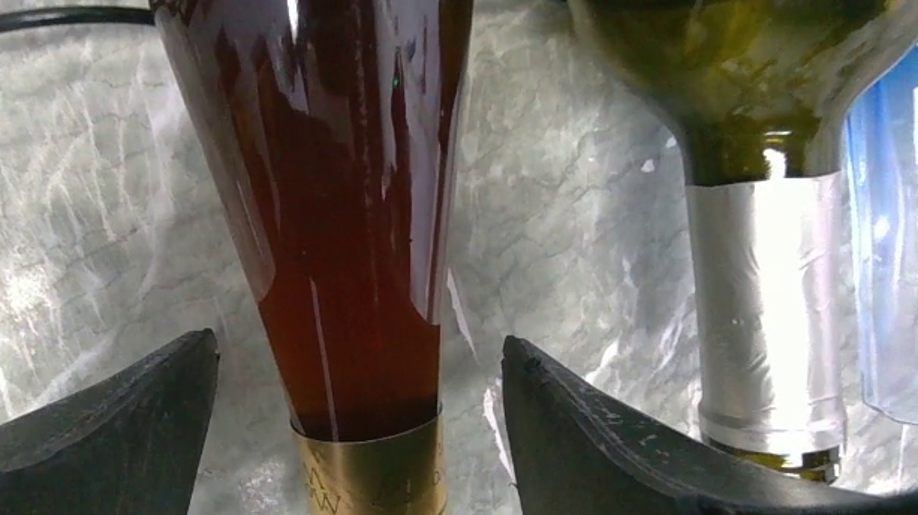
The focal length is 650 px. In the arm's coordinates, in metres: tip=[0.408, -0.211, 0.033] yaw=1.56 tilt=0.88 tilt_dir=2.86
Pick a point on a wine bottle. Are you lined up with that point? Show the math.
Wine bottle: pixel (749, 11)
Going straight down, the gripper lands at: (358, 349)
Gap right in the image ≈ 0.060 m
Gap up in the image ≈ 0.068 m
Image right, in the arm's axes = (cos(yaw), sin(yaw)) = (cos(1.56), sin(1.56)) = (0.011, 1.000)
Image up, in the arm's axes = (-sin(yaw), cos(yaw)) = (-1.000, 0.011)
Move = gap right · image right + gap up · image up = 0.060 · (0.011, 1.000) + 0.068 · (-1.000, 0.011) = (-0.067, 0.061) m
Target = tip + move = (0.408, -0.211) + (-0.067, 0.061) = (0.341, -0.150) m
Distance to move = √((-0.067)² + 0.061²) = 0.091 m
Lined up (within 0.02 m)? 0.091 ≥ 0.02, so no
